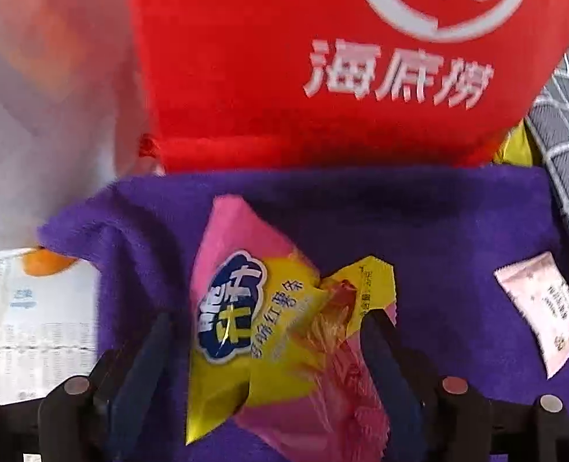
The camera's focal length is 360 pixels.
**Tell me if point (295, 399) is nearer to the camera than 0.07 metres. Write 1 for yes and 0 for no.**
0

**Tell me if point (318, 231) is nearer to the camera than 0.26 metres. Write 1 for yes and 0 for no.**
1

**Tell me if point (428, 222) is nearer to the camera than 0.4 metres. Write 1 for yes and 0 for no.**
1

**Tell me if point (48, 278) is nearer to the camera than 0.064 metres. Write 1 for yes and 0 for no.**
0

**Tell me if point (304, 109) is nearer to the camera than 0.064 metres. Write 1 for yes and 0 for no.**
0

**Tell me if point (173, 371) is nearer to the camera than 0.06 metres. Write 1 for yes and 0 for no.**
0

